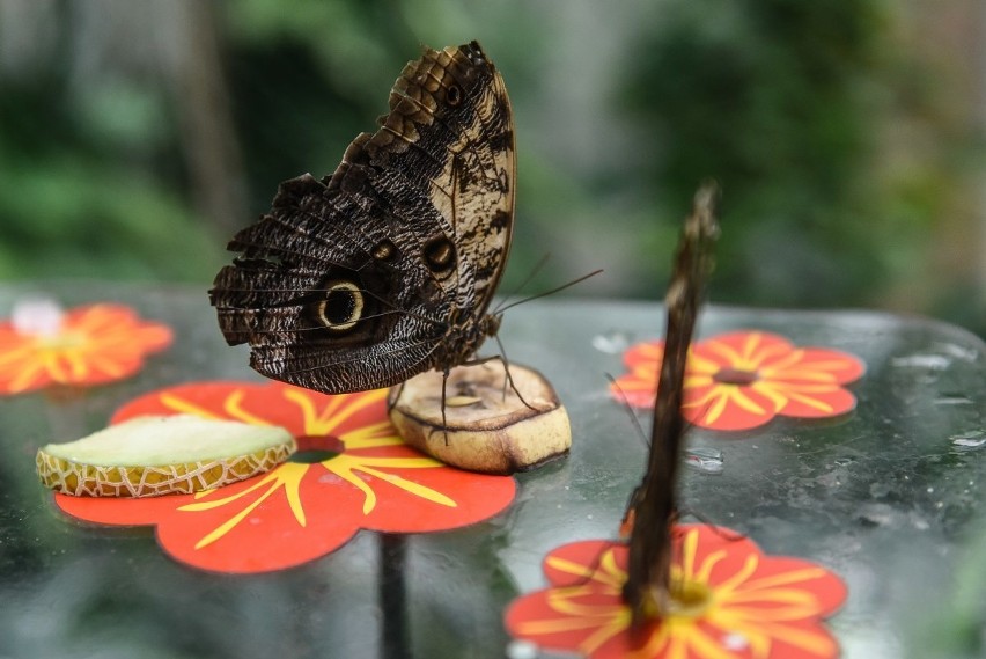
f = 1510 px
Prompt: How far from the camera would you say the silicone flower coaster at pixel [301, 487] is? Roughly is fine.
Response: Roughly 353 millimeters.

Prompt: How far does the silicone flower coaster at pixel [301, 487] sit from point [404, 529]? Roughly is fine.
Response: They're about 34 millimeters apart.

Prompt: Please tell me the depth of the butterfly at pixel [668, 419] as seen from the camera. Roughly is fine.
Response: Maybe 285 millimeters.

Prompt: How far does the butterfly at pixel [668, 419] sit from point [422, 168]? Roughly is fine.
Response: 111 millimeters or so.

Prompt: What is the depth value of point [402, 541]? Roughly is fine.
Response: The depth is 328 millimeters.

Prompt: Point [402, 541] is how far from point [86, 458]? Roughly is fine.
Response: That's roughly 81 millimeters.

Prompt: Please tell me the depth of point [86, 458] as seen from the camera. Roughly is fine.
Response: 354 millimeters, roughly.

